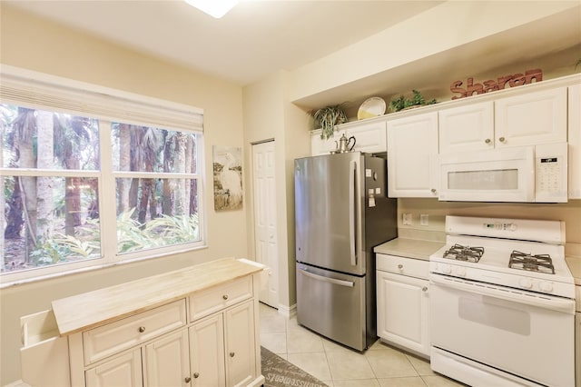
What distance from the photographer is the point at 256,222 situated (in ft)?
10.9

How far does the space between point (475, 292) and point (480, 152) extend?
101 cm

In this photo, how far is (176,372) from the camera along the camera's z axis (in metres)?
1.41

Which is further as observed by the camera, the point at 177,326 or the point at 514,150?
the point at 514,150

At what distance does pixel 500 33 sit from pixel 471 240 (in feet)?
5.15

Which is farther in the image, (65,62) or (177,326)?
(65,62)

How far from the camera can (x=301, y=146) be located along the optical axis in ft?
9.91

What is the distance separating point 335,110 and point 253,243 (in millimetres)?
1977

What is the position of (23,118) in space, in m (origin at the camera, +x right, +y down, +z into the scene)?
(-2.05, -0.57, 1.92)

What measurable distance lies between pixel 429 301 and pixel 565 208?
1.26m

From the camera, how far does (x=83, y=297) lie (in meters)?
1.43

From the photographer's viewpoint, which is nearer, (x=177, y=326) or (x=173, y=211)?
(x=177, y=326)

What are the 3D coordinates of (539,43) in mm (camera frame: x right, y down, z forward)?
(1785, -1076, 1793)

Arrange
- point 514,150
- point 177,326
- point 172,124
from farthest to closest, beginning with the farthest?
point 172,124
point 514,150
point 177,326

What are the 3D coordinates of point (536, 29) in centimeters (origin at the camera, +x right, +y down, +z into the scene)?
(160, -107, 163)

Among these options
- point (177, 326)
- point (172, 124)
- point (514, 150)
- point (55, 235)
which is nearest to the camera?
point (177, 326)

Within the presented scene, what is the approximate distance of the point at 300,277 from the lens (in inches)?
105

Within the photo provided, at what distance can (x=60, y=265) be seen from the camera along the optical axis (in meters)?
2.04

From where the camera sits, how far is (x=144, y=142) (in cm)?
256

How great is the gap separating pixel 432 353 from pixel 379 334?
46 cm

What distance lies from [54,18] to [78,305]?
2111 mm

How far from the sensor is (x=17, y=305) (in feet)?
5.93

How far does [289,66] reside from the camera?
9.12 feet
